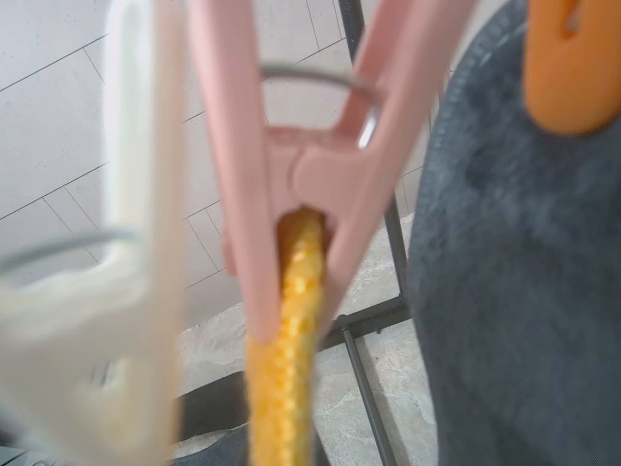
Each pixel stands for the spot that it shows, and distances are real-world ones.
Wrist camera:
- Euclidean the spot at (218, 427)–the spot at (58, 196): 0.42 metres
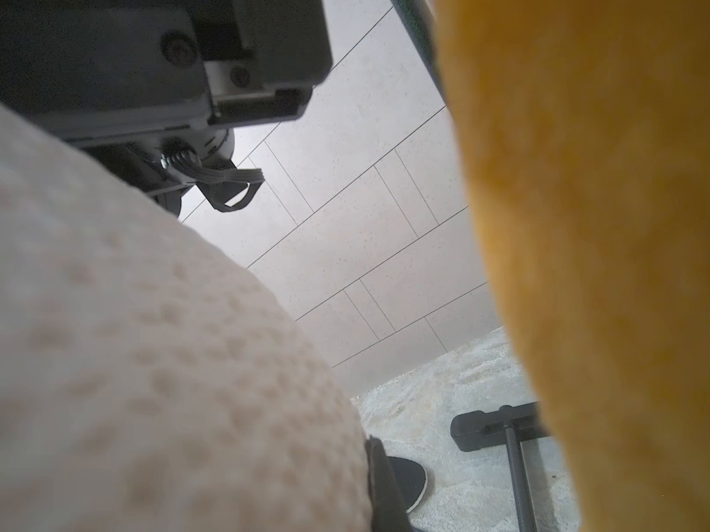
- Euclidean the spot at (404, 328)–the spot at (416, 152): 0.30 metres
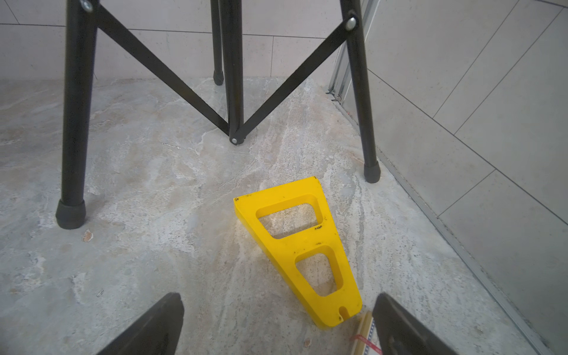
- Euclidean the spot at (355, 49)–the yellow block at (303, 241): 0.17 metres
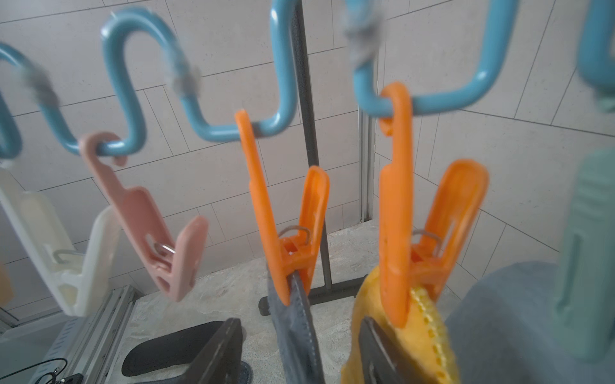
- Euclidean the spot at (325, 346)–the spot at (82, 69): 0.67 metres
